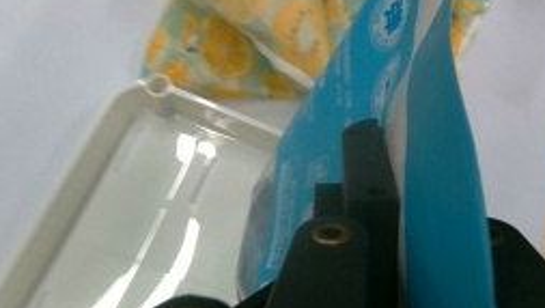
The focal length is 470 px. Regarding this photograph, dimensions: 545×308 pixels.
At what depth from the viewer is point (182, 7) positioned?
353 millimetres

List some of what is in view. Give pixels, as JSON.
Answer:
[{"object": "pouch", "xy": [418, 119]}]

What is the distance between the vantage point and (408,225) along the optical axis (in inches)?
3.08

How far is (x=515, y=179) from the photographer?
0.360 meters

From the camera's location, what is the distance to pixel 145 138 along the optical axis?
1.122 feet

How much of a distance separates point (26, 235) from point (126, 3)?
18.6 cm

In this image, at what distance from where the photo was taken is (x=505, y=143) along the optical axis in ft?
1.206

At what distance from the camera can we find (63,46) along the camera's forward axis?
1.176ft

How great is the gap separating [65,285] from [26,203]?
0.059 meters

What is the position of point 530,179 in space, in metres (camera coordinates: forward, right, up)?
(0.362, 0.213, -0.022)

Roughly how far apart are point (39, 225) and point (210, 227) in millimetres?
99

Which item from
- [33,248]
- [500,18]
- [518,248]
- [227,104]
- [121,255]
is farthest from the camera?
[500,18]

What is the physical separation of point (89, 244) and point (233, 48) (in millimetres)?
166

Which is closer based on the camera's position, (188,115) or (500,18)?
(188,115)

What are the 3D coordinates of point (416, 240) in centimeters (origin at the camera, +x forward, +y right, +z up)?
(7.5, 2.4, -1.4)

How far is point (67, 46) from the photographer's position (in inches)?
14.12

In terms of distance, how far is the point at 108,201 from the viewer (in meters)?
0.329

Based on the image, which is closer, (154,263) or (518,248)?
(518,248)
